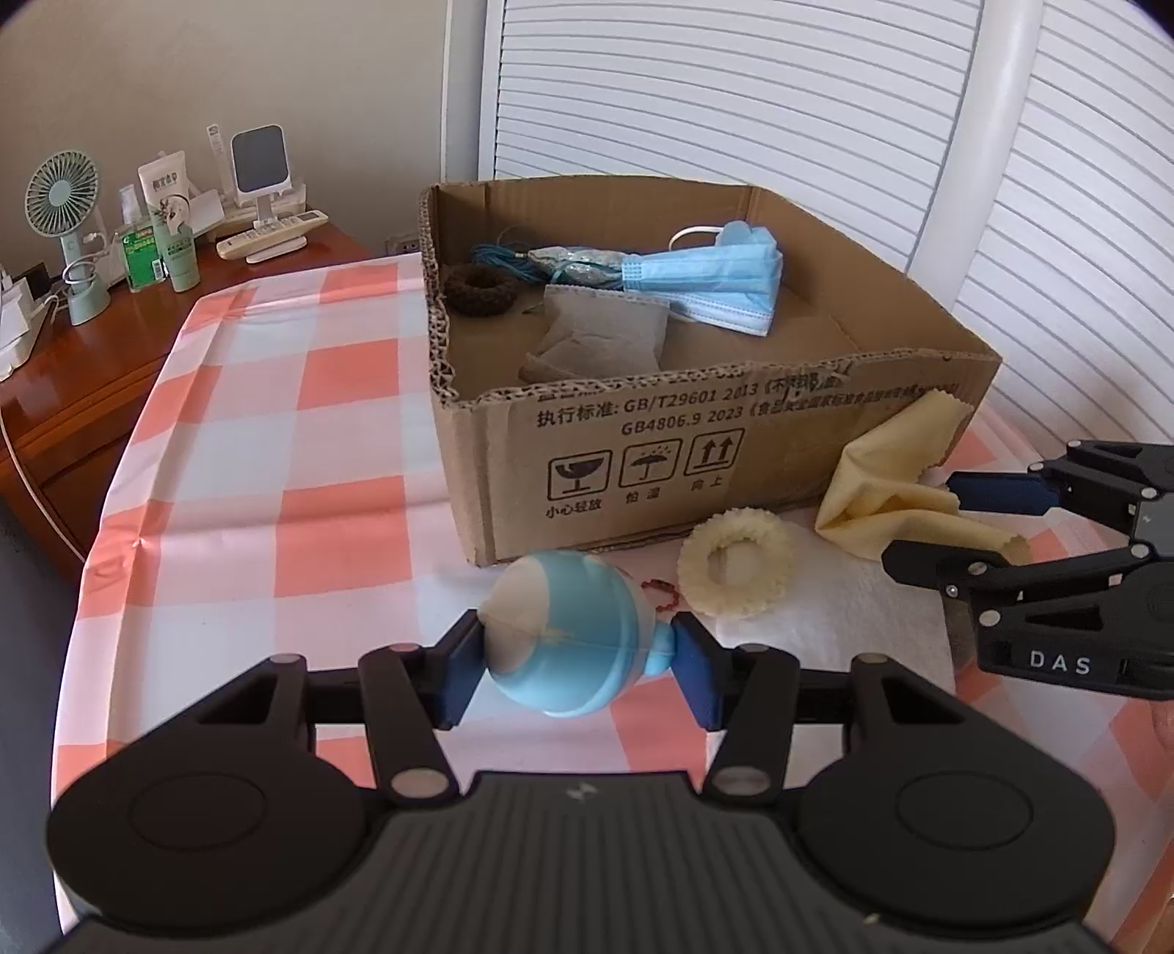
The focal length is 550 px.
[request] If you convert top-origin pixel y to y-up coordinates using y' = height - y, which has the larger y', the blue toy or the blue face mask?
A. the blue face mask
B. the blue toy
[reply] A.
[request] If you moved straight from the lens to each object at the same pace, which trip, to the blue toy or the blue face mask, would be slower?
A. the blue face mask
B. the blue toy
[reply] A.
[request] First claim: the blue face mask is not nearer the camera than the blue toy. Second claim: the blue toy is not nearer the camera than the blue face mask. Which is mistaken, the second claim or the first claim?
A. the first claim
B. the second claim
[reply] B.
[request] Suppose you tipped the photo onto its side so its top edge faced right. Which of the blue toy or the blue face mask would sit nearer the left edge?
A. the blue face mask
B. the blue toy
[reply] B.
